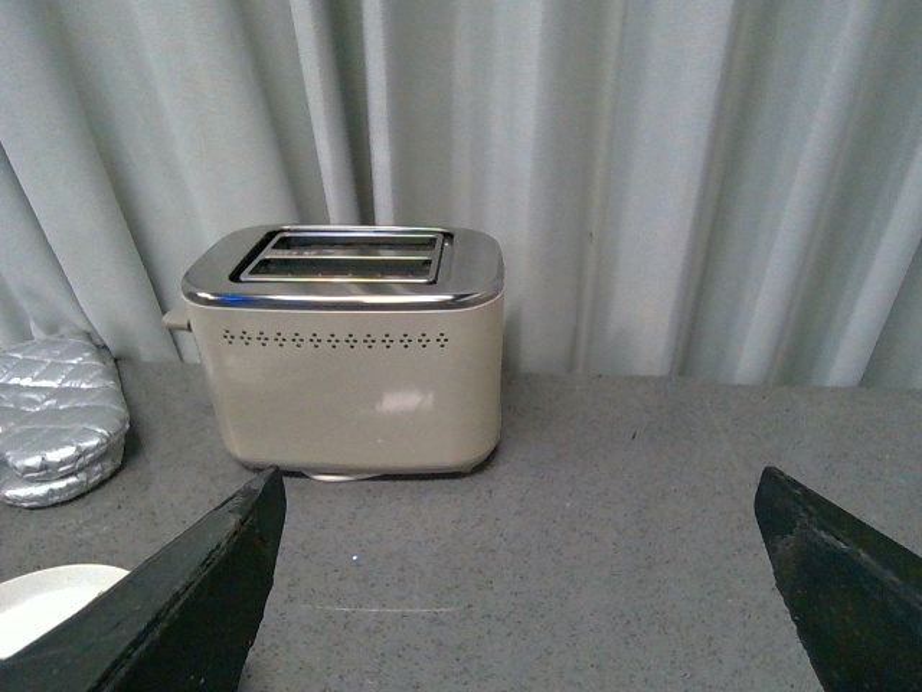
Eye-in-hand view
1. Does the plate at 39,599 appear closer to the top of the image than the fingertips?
Nope.
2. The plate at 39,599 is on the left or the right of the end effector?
Left, judging by the image.
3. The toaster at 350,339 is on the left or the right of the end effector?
Left, judging by the image.
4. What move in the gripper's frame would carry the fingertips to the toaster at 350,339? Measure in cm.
You'd move 9.1cm left, 13.3cm down and 29.5cm forward.
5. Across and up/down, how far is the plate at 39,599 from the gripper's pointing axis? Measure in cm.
Go 30.1cm left and 27.4cm down.
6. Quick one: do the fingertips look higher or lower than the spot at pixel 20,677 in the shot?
The fingertips are higher in the shot.
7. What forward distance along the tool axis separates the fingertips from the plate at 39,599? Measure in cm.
Estimated 17.8cm.
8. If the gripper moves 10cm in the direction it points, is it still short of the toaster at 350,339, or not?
yep
